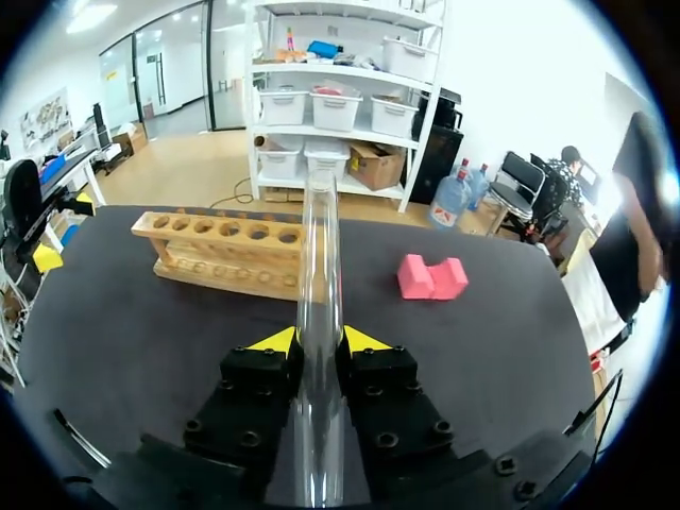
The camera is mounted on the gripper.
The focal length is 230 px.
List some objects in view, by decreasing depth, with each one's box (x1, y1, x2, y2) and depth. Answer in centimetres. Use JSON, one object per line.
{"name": "blue water bottle", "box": [469, 164, 489, 211], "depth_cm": 160.9}
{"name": "white storage shelf", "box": [258, 166, 404, 200], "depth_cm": 157.2}
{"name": "clear plastic storage bin", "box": [258, 137, 303, 178], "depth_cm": 142.7}
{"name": "cardboard box", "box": [350, 142, 406, 191], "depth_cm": 140.9}
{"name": "clear plastic storage bin", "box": [305, 139, 351, 181], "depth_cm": 140.2}
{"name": "blue water bottle", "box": [429, 159, 471, 230], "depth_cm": 137.1}
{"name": "white storage shelf", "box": [253, 112, 419, 149], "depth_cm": 126.4}
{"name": "clear plastic storage bin", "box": [372, 96, 418, 139], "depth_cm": 118.4}
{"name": "clear plastic storage bin", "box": [259, 88, 309, 125], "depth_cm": 114.0}
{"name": "clear plastic storage bin", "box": [310, 92, 362, 132], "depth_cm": 113.4}
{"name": "white storage shelf", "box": [253, 64, 431, 92], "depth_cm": 97.8}
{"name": "pink foam block", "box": [427, 258, 469, 301], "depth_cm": 25.1}
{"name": "wooden test tube rack", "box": [132, 212, 303, 301], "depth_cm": 24.7}
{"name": "pink foam block", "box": [397, 254, 435, 300], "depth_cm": 24.1}

